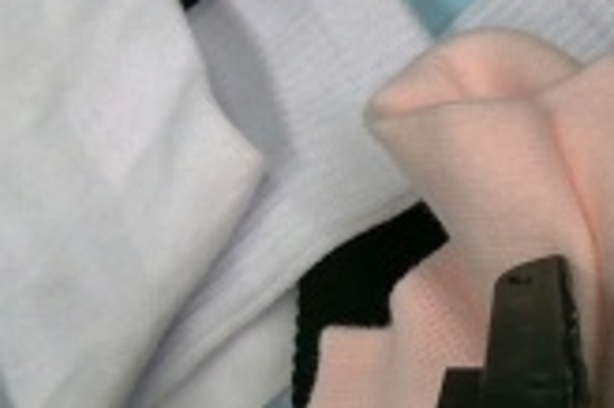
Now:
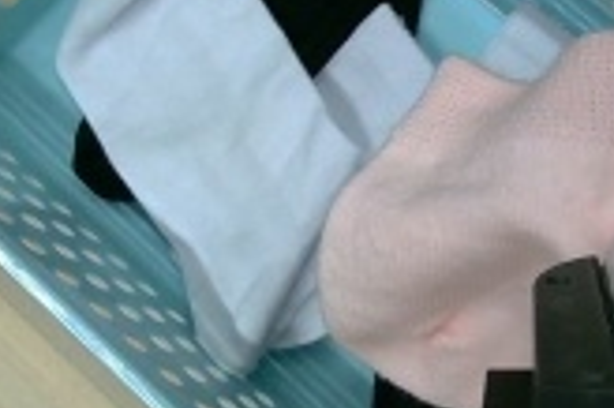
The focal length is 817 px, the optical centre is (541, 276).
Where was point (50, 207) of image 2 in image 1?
out of view
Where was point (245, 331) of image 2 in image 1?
out of view
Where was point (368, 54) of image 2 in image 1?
out of view
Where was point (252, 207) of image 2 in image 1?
[73, 236]
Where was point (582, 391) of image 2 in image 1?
on the gripper
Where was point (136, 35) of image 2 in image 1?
out of view
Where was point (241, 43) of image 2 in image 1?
out of view
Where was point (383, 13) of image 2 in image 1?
out of view
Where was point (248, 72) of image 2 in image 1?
out of view
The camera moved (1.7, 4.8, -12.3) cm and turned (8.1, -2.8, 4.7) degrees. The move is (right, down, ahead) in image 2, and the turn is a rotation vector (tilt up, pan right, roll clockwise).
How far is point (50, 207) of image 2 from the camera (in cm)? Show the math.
Same point in image 1: out of view, so can't triangulate
Depth ≈ 29.1 cm
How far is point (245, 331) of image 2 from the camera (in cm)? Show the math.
Same point in image 1: out of view, so can't triangulate
Depth ≈ 27.7 cm
